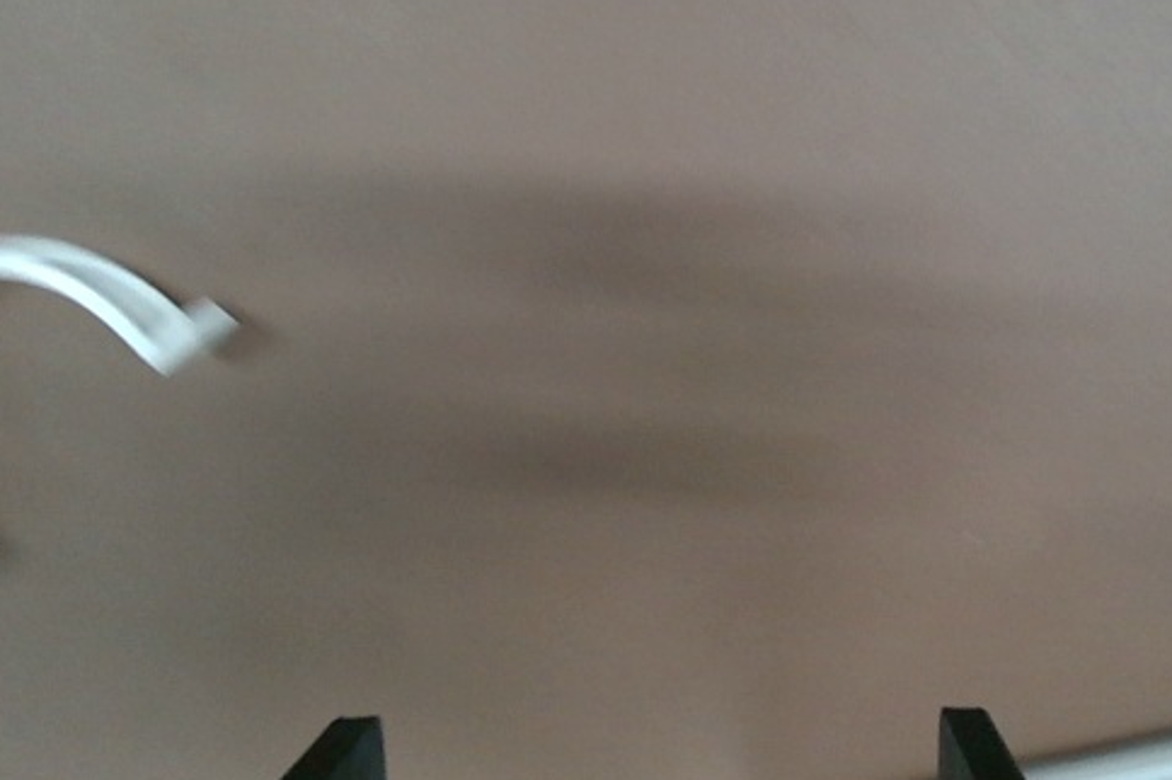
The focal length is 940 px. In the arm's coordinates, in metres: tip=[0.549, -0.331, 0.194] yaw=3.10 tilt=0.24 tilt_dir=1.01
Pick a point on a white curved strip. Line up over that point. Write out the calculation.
White curved strip: at (163, 330)
Spot straight below the gripper: (762, 386)
Gap right in the picture ≈ -0.232 m
Gap up in the picture ≈ 0.022 m
Picture right, in the arm's axes = (cos(yaw), sin(yaw)) = (cos(3.10), sin(3.10)) = (-0.999, 0.042)
Picture up, in the arm's axes = (-sin(yaw), cos(yaw)) = (-0.042, -0.999)
Move = gap right · picture right + gap up · picture up = -0.232 · (-0.999, 0.042) + 0.022 · (-0.042, -0.999) = (0.231, -0.032) m
New position = tip + move = (0.549, -0.331) + (0.231, -0.032) = (0.780, -0.363) m
Distance to move = √(0.231² + (-0.032)²) = 0.233 m
Lined up already (within 0.02 m)? 0.233 ≥ 0.02, so no
